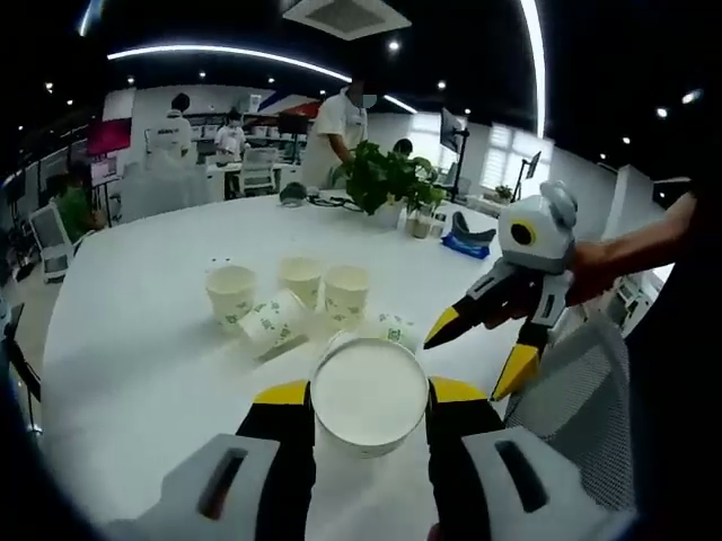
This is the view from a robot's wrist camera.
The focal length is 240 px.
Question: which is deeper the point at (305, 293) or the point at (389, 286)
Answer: point at (389, 286)

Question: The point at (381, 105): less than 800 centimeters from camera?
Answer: Yes.

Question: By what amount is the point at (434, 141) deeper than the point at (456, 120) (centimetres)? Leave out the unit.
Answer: 315.5

